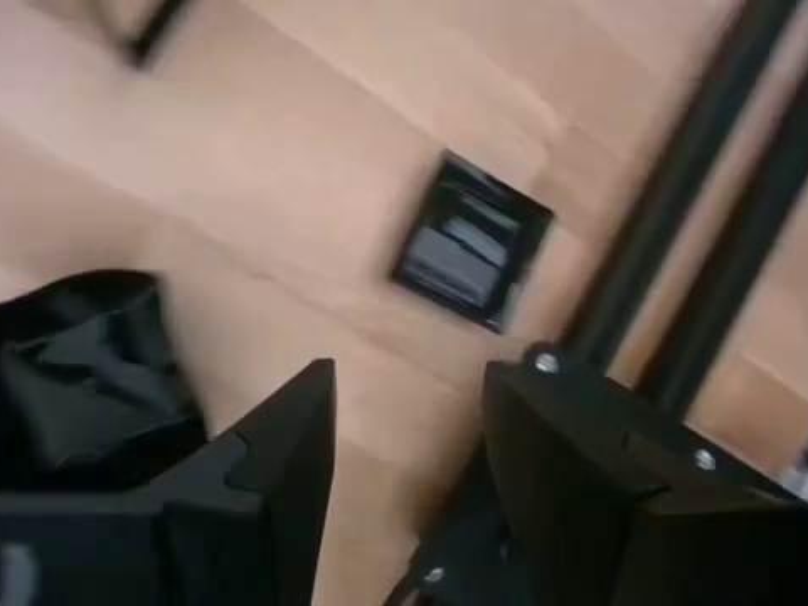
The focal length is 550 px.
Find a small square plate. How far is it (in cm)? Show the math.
Position in the image: (478, 228)
Endpoints: (442, 305), (503, 183)
Size in the image = sqrt((503 - 442)^2 + (305 - 183)^2) = 136 px
Physical size: about 6.5 cm
Distance from the camera = focal length * physical size / size in the image = 550 * 6.5 / 136 = 26.3 cm
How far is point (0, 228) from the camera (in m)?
0.212
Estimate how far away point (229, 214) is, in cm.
23.3
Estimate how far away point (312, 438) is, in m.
0.077
